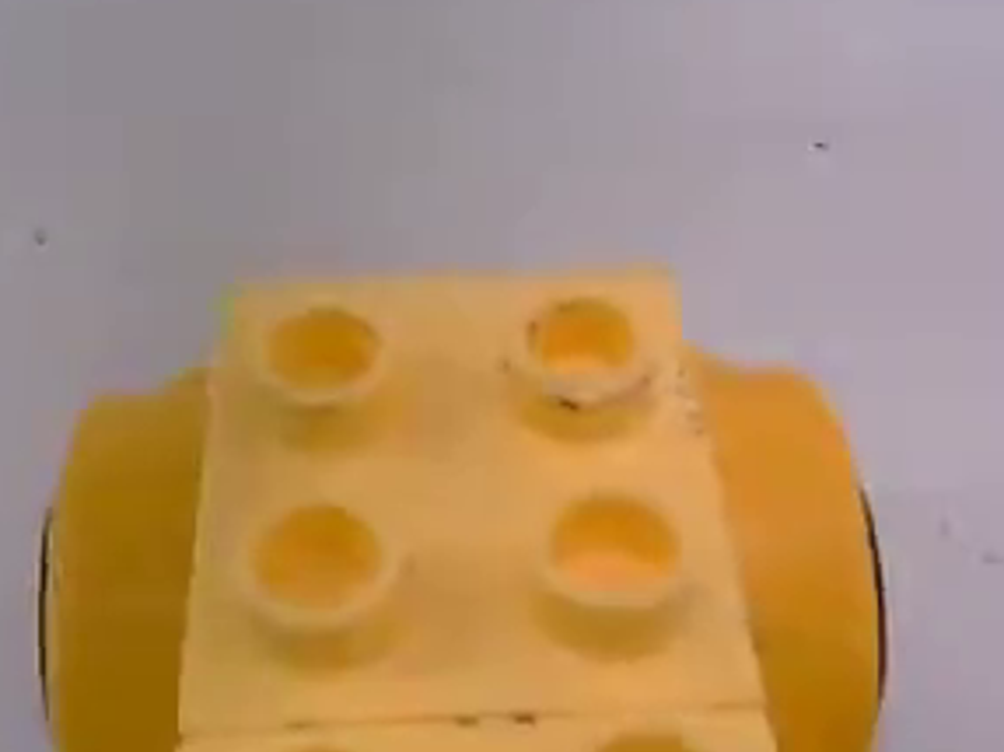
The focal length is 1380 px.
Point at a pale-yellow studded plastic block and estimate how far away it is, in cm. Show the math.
Position in the image: (463, 494)
Edges: (200, 513), (717, 483)
Size in pixels = √((717 - 200)² + (513 - 483)²) = 518 px
Real size ≈ 3.1 cm
Distance = focal length · real size / size in pixels = 1380 · 3.1 / 518 = 8.3 cm
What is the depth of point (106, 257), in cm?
16.1
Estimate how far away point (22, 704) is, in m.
0.121
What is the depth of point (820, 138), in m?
0.175
